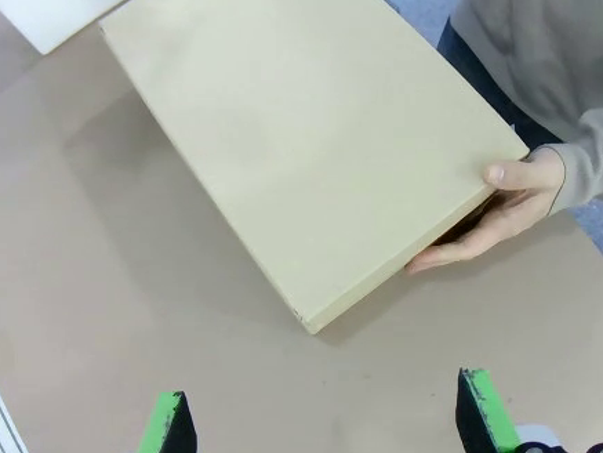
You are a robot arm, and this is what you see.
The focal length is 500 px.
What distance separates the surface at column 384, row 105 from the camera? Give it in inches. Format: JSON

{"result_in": 14.7}

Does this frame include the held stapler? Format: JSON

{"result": false}

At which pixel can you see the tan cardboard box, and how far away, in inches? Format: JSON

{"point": [301, 112], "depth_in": 14.9}

